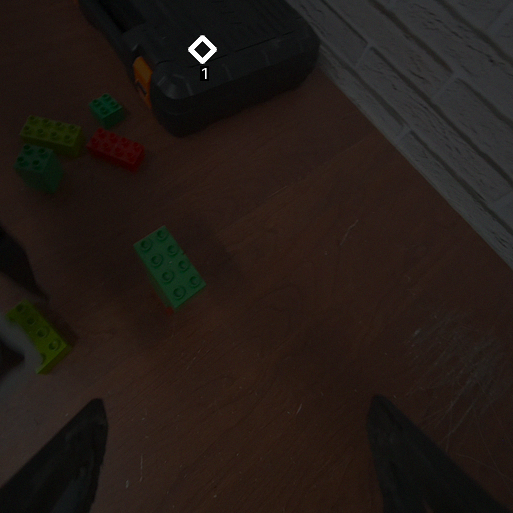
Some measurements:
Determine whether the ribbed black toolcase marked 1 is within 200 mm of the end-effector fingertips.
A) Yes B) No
B
